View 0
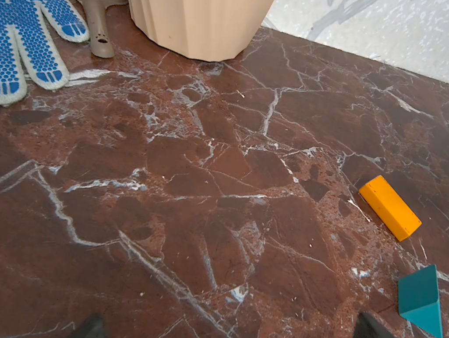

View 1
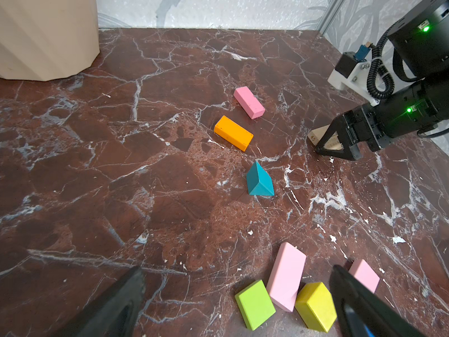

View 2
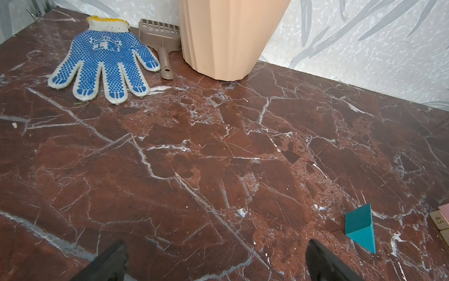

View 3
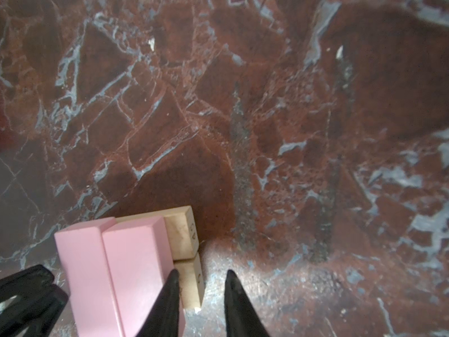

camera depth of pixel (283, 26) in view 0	486 millimeters
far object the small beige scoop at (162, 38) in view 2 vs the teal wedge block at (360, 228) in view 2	the small beige scoop
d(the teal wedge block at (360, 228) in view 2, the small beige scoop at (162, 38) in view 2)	427 millimeters
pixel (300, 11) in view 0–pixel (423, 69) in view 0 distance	293 millimeters
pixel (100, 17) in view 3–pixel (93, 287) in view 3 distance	151 millimeters
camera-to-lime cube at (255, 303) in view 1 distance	189 millimeters
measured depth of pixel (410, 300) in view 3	112 millimeters
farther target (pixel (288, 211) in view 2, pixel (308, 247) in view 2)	pixel (288, 211) in view 2
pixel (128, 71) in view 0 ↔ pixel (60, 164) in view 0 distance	119 millimeters
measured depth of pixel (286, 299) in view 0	218 millimeters
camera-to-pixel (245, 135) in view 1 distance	297 millimeters
